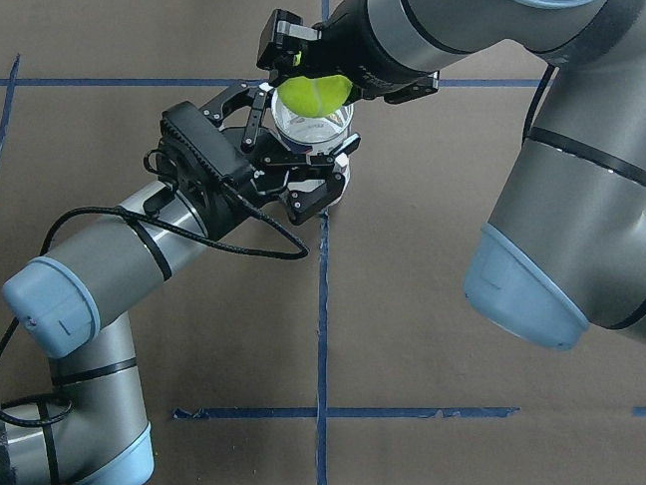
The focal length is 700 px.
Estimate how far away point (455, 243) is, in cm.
82.2
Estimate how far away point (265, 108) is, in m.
0.65
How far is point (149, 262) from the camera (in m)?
0.56
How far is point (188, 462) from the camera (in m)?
0.74
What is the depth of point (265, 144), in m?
0.64
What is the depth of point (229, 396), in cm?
76.1
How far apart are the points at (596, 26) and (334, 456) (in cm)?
55.8
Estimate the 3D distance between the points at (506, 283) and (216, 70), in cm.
60.6
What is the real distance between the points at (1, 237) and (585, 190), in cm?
69.8
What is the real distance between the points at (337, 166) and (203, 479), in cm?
36.8
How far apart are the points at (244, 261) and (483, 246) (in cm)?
46.1
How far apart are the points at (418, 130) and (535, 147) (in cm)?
48.6
